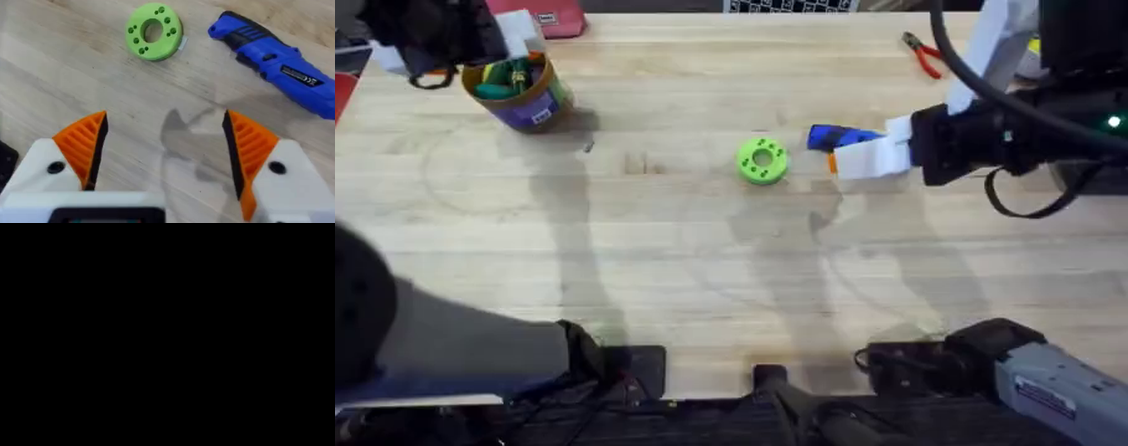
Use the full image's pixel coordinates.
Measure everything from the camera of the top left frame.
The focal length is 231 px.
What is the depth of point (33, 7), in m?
0.435
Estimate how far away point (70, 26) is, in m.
0.416
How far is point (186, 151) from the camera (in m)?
0.366
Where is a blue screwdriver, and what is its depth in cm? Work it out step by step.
Position in the image: (281, 65)
Edges: (274, 85), (298, 50)
Size in the image = sqrt((298 - 274)^2 + (85 - 50)^2) = 42 px
Actual size ≈ 5.4 cm
Distance = focal length * actual size / size in the image = 231 * 5.4 / 42 = 29.7 cm
